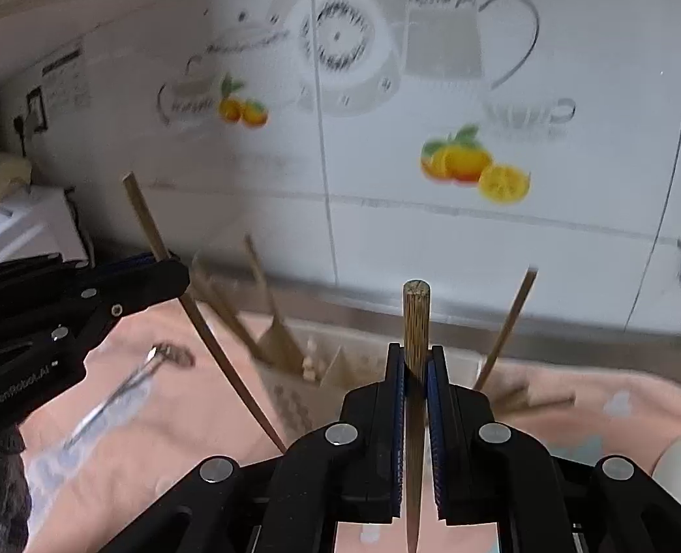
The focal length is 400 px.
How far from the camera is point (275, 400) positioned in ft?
1.210

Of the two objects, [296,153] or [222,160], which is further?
[222,160]

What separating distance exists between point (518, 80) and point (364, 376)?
0.301 meters

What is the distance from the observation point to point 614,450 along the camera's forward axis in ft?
1.114

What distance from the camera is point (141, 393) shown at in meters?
0.492

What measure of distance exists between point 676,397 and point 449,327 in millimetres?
279

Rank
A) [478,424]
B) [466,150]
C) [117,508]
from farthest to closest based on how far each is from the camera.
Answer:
[117,508] → [466,150] → [478,424]

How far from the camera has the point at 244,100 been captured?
388 mm

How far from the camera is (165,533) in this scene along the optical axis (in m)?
0.055

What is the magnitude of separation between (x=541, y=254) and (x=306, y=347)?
0.243m

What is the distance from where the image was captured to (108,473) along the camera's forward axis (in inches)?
15.32

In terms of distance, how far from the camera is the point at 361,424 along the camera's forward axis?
3.42 inches

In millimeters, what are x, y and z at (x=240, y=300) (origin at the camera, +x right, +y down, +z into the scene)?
(-134, 32, 523)

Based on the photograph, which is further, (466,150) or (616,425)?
(616,425)

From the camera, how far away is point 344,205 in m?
0.410

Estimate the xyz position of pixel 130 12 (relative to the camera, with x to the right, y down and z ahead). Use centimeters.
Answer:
(-28.5, -32.1, 37.8)

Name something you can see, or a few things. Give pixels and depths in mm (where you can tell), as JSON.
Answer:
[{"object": "orange towel", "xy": [659, 420], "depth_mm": 329}, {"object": "white appliance", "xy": [7, 231]}, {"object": "metal spoon", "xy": [174, 353], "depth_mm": 527}, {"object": "cream utensil holder", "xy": [314, 374]}]

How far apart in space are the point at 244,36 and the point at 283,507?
40.7 centimetres
